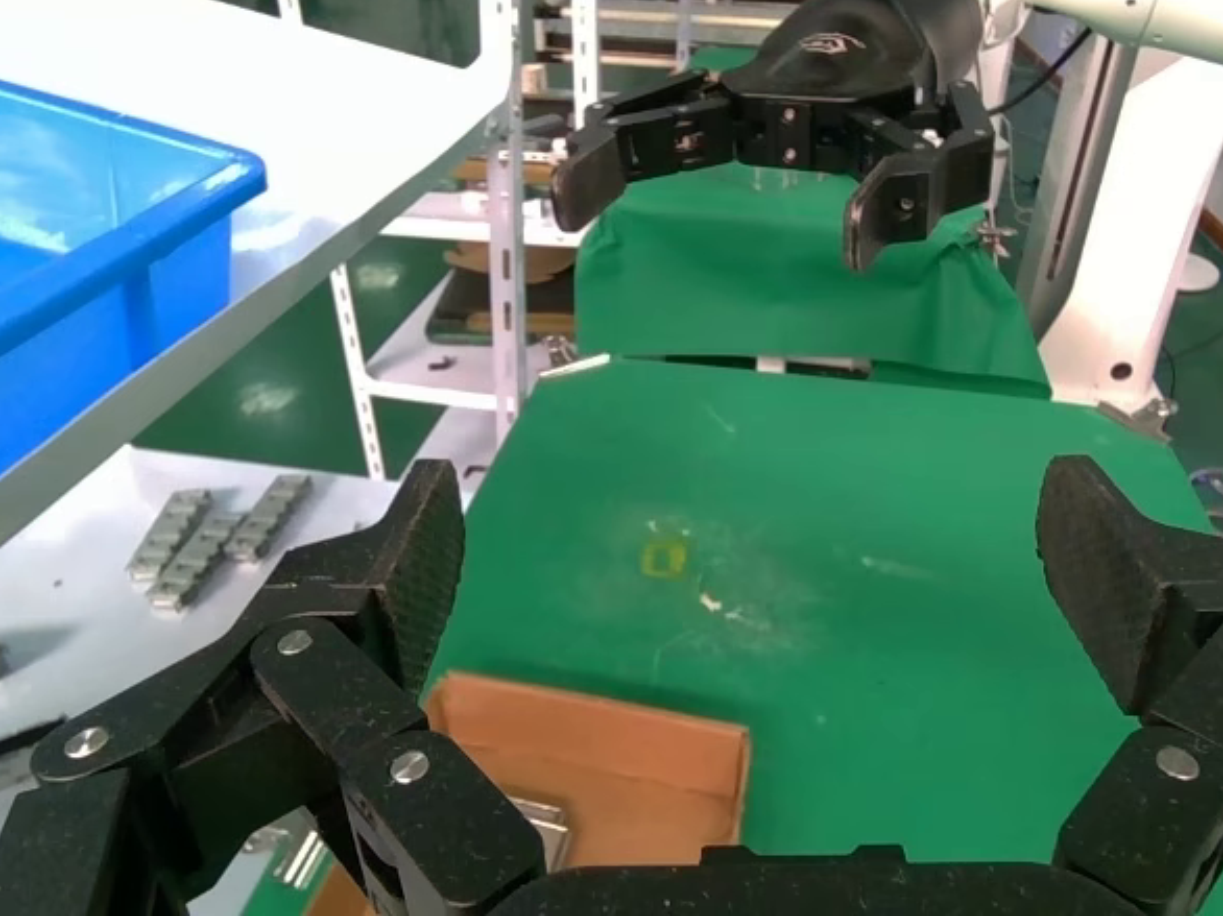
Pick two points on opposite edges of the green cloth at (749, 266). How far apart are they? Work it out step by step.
Actual size ≈ 63.6 cm
Endpoints: (581, 250), (1013, 293)
Size in pixels = √((1013 - 581)² + (293 - 250)²) = 434 px
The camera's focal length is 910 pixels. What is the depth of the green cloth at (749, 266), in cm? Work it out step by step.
Depth = focal length × actual size / size in pixels = 910 × 63.6 / 434 = 133.4 cm
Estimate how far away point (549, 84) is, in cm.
208.1
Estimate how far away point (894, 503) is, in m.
0.739
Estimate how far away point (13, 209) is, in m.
0.395
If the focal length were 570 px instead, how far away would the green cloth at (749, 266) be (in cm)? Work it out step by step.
Depth = focal length × actual size / size in pixels = 570 × 63.6 / 434 = 83.5 cm
